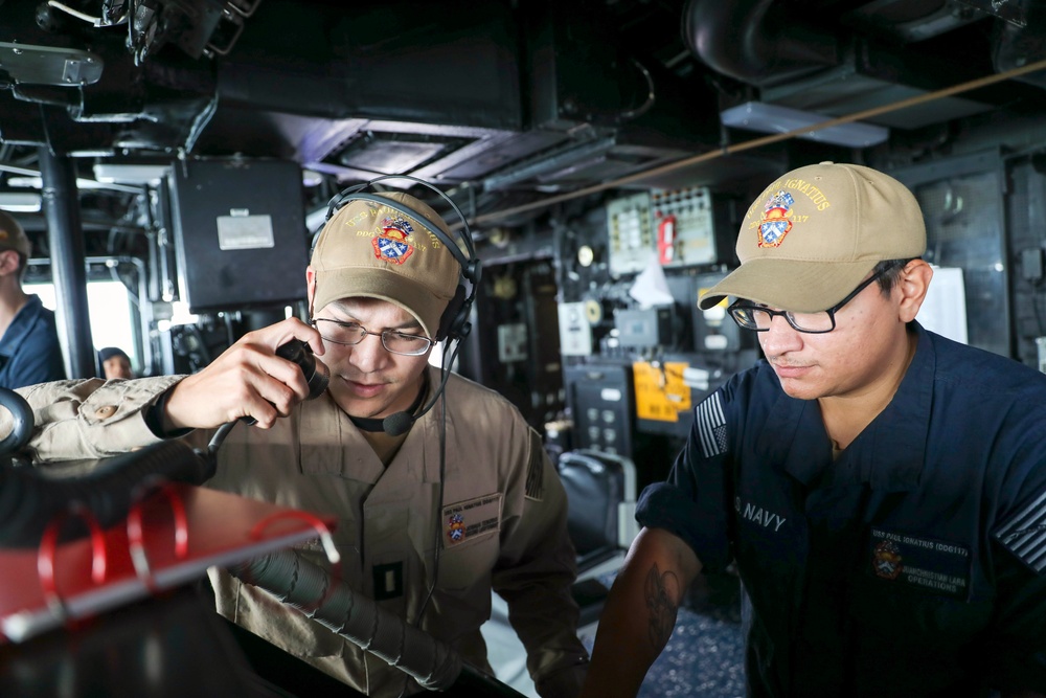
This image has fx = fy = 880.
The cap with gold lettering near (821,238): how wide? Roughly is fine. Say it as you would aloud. Fourteen centimetres
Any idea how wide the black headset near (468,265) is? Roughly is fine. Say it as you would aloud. Eighteen centimetres
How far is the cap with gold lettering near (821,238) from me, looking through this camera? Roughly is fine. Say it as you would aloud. Ninety-five centimetres
